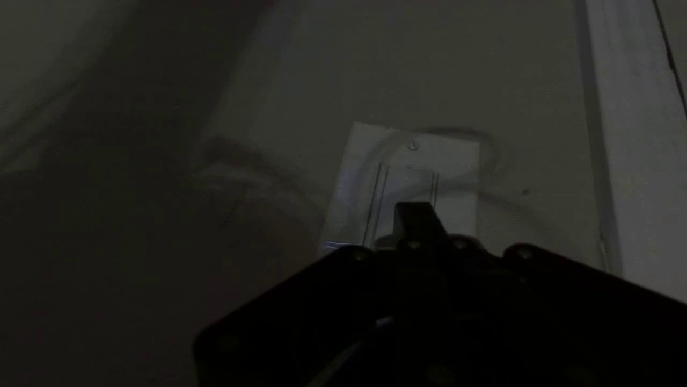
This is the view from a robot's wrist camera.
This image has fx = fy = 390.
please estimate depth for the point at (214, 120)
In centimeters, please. About 26.5cm
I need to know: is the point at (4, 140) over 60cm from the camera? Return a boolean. False
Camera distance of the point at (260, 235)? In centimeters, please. About 22.2cm
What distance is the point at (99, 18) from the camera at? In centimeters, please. About 31.7cm
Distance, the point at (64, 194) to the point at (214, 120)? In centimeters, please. About 9.9cm
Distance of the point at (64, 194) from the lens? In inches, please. About 9.4in
